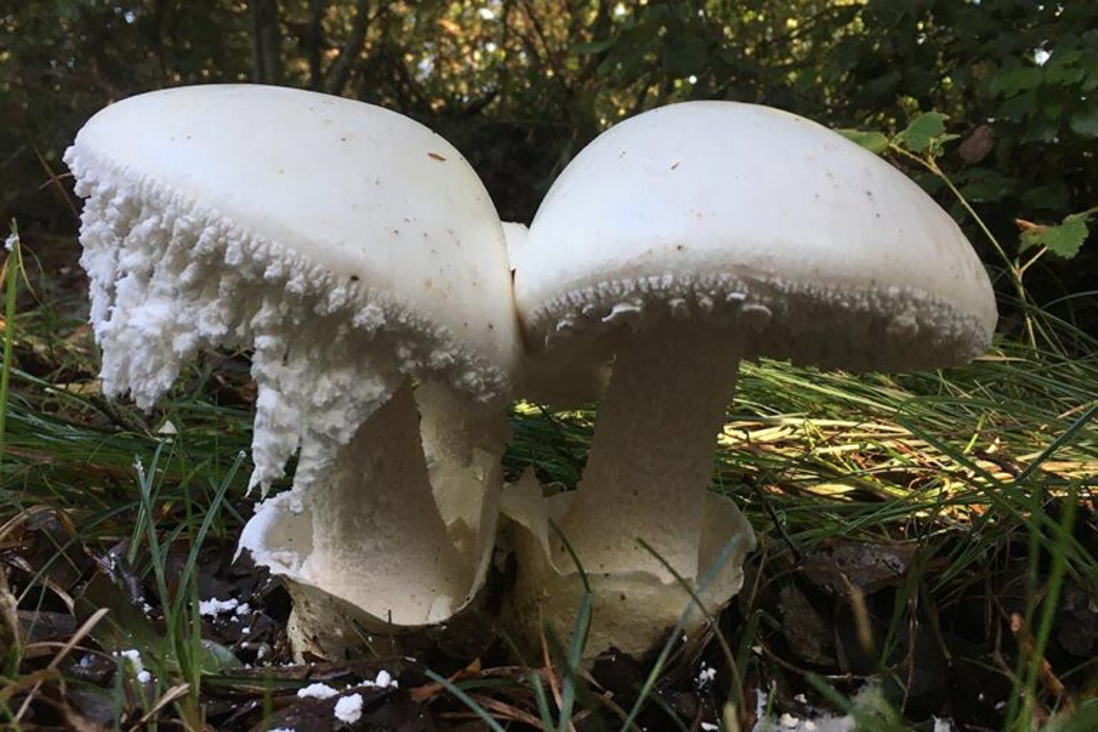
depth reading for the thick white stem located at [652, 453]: 353 millimeters
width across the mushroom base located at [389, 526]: 63 millimeters
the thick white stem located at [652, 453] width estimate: 33 millimeters
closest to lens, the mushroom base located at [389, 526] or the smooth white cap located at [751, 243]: the smooth white cap
